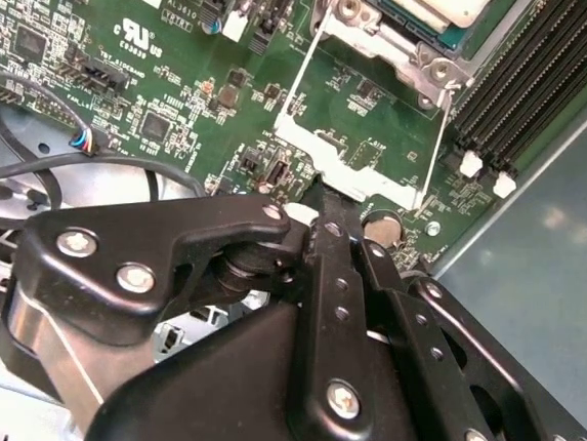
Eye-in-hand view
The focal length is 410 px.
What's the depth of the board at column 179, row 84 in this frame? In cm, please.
17.9 cm

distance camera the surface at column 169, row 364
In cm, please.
6.2 cm

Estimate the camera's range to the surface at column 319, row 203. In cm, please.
14.7 cm

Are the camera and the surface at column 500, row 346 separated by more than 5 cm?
yes

